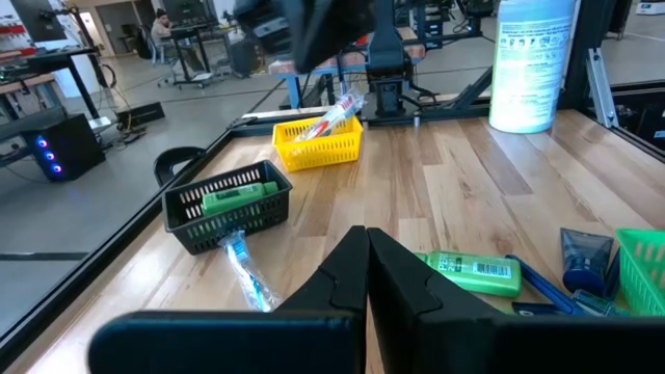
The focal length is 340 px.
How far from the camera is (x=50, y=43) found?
10.707 feet

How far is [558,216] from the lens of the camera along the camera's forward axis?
1.276ft

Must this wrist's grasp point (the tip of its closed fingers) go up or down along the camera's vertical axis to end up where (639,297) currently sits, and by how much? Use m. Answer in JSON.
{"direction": "down", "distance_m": 0.061}

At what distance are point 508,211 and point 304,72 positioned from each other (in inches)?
12.08

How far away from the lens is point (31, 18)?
2997mm

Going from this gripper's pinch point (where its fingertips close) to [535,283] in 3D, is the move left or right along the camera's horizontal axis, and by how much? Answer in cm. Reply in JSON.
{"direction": "right", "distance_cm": 16.8}

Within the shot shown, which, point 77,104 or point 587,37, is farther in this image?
point 77,104

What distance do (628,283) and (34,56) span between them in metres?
4.382

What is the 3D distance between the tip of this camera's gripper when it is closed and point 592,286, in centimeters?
27.5

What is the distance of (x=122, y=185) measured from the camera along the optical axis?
2.751m

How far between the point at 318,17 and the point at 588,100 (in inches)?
24.90

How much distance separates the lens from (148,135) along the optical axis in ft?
12.567

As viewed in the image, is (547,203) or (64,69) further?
(64,69)

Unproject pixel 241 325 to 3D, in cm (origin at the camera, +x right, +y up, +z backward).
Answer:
(-0.9, -1.4, -3.4)

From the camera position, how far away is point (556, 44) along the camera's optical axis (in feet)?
1.698

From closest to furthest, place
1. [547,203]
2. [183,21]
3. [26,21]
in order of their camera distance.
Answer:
[547,203] < [26,21] < [183,21]

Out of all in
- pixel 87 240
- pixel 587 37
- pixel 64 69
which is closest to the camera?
pixel 587 37

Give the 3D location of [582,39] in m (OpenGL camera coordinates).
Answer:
(0.447, 0.270, -0.600)

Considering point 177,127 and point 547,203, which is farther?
point 177,127

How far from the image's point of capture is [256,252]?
0.408 meters

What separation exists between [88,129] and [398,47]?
350.7 cm

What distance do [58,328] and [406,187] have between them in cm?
44.3

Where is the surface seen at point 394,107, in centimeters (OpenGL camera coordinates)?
(12.7, 17.5, -71.5)

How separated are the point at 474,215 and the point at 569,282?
0.450 ft

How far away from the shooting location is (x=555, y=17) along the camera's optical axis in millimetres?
497

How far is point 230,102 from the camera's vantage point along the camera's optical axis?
4.549 m

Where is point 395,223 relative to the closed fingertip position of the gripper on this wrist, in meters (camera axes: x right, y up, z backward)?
(0.066, -0.023, -0.311)
